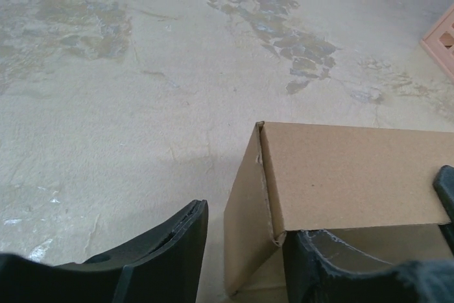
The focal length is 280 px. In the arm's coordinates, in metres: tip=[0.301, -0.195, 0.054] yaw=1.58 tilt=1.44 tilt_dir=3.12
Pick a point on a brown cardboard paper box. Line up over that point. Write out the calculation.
Brown cardboard paper box: pixel (339, 179)
Spot straight below the gripper: (242, 205)
Offset right in the picture: about 0.030 m
Offset up in the picture: about -0.005 m (as if seen from straight overhead; perspective puts the point's pixel above the landing spot)
Picture right, in the arm's axes = (cos(yaw), sin(yaw)) = (cos(1.58), sin(1.58)) = (-0.009, 1.000)
Picture up, in the arm's axes = (-sin(yaw), cos(yaw)) = (-1.000, -0.009)
Move = offset right * picture right + offset up * picture up = 0.030 * (-0.009, 1.000) + (-0.005) * (-1.000, -0.009) = (0.005, 0.030) m
Target = tip + move = (0.301, -0.195) + (0.005, 0.030) = (0.306, -0.165) m
Length of the move = sqrt(0.005^2 + 0.030^2) = 0.030 m
Lined up already (within 0.02 m)? 0.030 >= 0.02, so no
